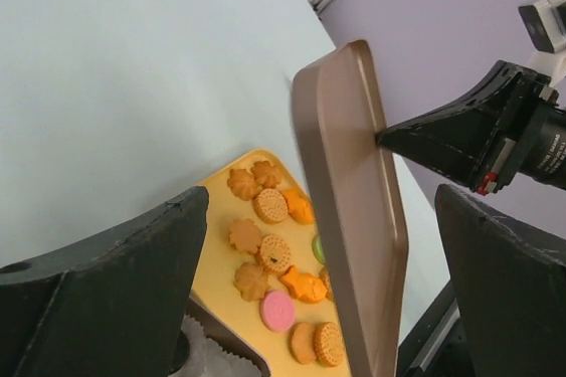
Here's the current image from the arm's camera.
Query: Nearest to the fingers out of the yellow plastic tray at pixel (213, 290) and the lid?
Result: The lid.
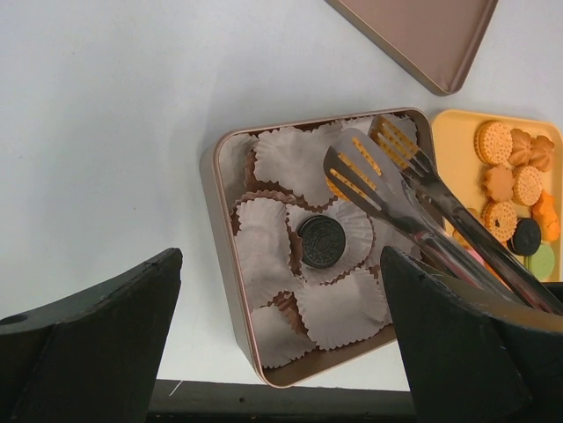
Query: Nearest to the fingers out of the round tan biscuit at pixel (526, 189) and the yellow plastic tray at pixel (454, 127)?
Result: The yellow plastic tray.
